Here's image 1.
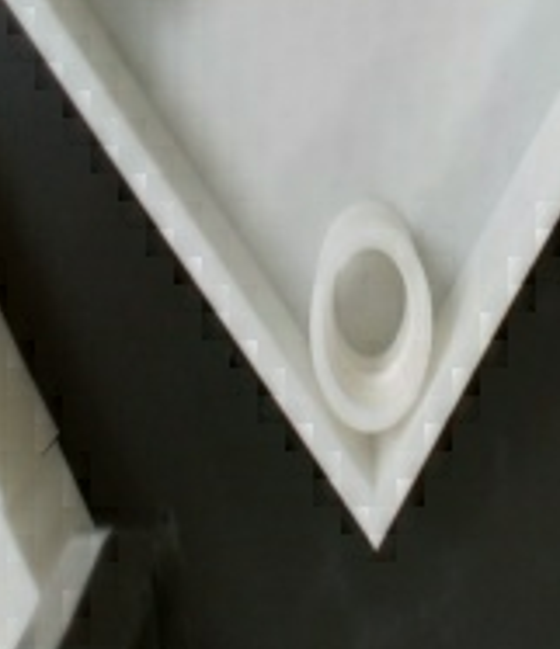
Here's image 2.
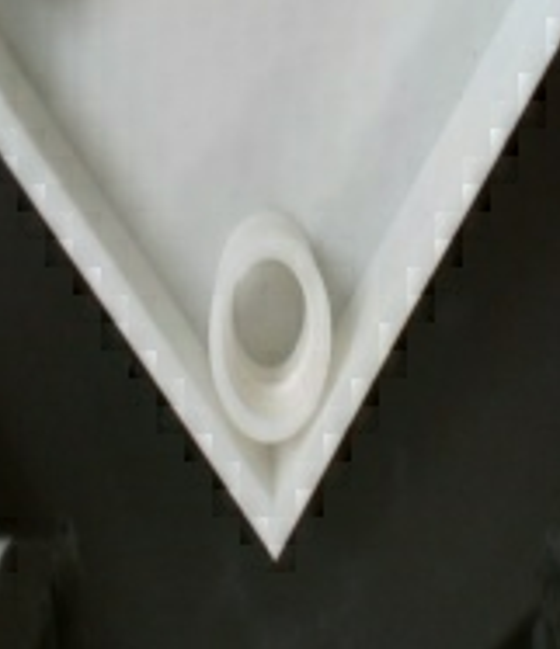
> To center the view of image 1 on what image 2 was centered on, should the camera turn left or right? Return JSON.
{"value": "right"}
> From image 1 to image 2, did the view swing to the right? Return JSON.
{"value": "yes"}
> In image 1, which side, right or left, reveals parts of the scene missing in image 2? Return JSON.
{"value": "left"}
